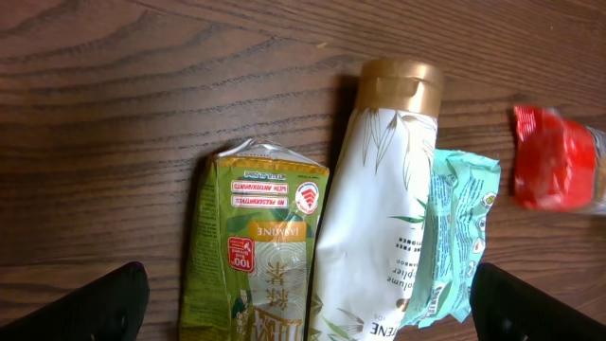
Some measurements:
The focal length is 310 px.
gripper-frame in-plane gripper move to the green packet at [263, 183] = Left by 17 mm and up by 9 mm
TCP to the green packet at [263, 183] along tool axis = 47 mm
